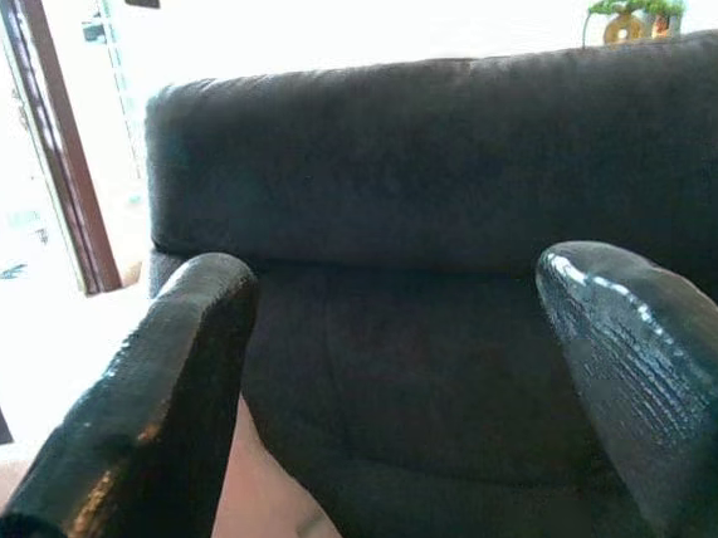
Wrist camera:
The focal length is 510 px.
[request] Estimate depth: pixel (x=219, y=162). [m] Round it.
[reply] Maybe 0.54 m.
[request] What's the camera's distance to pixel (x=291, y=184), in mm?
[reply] 505 mm.
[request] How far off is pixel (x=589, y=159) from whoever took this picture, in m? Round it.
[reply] It's 0.40 m away.
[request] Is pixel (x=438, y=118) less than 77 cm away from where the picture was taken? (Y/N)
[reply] Y
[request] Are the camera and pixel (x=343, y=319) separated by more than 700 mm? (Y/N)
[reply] N
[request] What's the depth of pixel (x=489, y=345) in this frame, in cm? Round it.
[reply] Close to 46 cm.
